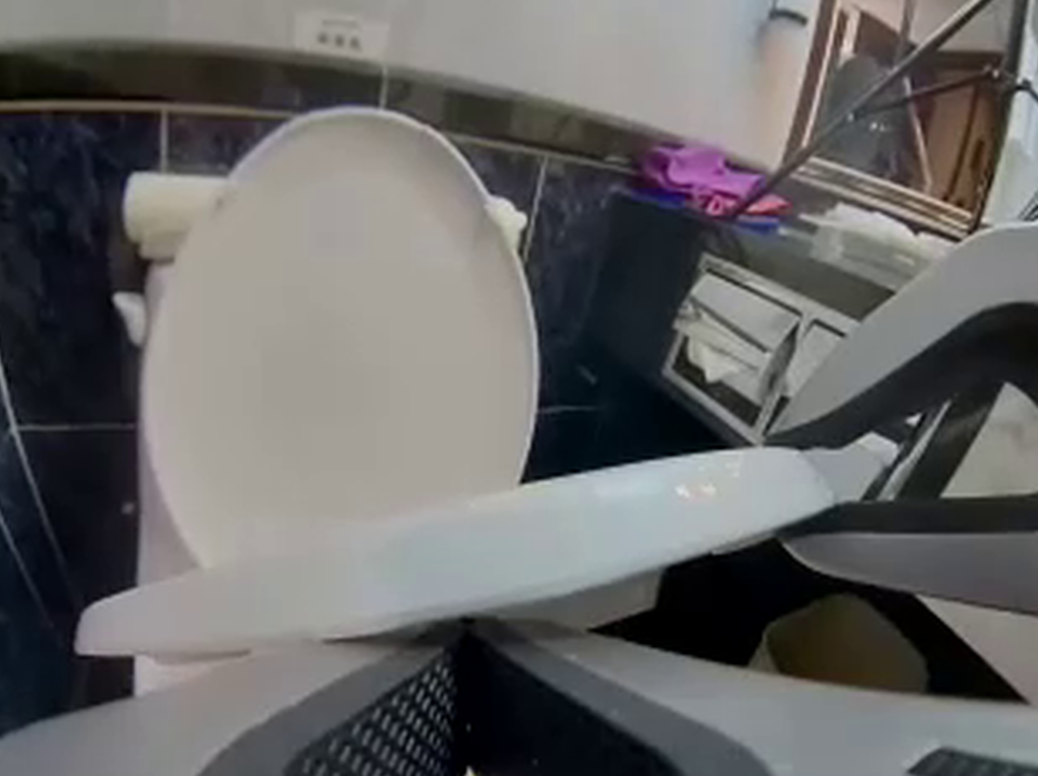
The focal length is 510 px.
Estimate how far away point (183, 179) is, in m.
0.466
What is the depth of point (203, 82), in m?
0.466
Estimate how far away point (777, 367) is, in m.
0.472
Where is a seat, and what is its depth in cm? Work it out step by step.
Pixel: (505, 539)
Opposite edges: (442, 506), (466, 614)
Size in the image = √((466 − 442)² + (614 − 506)²) = 111 px
Real size ≈ 2.1 cm
Distance = focal length × real size ÷ size in the image = 510 × 2.1 ÷ 111 = 9.6 cm
